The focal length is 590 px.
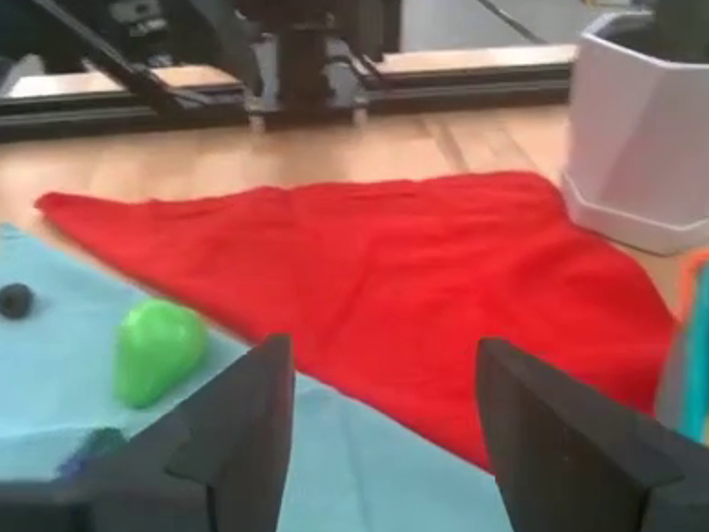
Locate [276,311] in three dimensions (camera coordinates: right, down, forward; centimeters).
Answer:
(-5.1, 3.0, 38.6)

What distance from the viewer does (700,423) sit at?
20.2 cm

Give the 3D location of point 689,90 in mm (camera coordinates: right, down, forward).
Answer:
(207, -109, 372)

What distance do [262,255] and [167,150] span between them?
0.220 metres

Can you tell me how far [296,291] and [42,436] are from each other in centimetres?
17.4

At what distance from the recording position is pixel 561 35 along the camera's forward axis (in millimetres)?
3446

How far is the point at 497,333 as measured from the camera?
0.375 m

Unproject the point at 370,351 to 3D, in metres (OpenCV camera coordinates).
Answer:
(0.009, 0.052, 0.360)

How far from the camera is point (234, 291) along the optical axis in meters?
0.400

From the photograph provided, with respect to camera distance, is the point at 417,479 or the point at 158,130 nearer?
the point at 417,479

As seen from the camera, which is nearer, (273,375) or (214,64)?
(273,375)

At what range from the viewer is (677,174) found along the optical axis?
16.15 inches

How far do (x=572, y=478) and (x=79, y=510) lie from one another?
6.1 cm

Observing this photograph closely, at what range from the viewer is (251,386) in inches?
3.18

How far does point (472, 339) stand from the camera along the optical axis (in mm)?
371

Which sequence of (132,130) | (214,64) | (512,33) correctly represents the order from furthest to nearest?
1. (512,33)
2. (132,130)
3. (214,64)

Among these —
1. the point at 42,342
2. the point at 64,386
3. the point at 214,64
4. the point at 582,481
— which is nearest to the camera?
the point at 582,481

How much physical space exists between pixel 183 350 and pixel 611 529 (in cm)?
28.9

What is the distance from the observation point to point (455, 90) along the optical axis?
0.658 m

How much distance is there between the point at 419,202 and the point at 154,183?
239 millimetres

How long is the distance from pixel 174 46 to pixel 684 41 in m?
0.321

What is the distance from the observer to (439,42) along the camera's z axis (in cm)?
336.4

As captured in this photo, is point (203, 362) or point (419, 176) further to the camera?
point (419, 176)
